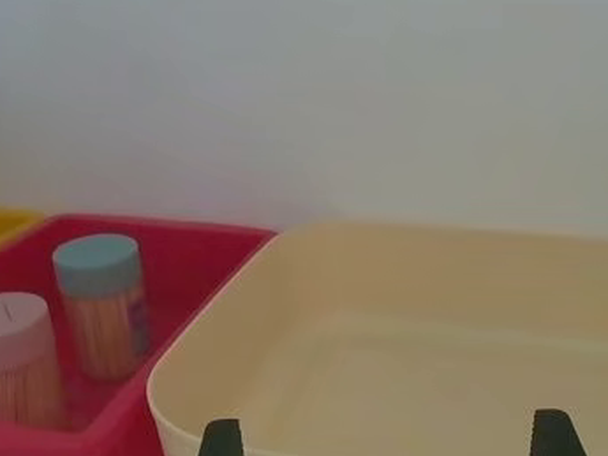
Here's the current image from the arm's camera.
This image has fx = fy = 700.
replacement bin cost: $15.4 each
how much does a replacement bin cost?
$15.4 each

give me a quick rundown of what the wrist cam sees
A large cream tray fills the right side, with nothing visible in the part in view. To its left is a red bin holding two small containers of thin sticks, and a bit of something yellow shows at the far left edge. Behind it all is a plain pale wall, and two dark gripper tips poke in at the bottom.

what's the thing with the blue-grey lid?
a clear container of thin wooden sticks, likely toothpicks

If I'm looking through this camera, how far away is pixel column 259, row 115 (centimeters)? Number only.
48.8

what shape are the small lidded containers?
cylindrical

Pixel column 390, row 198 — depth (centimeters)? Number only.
48.2

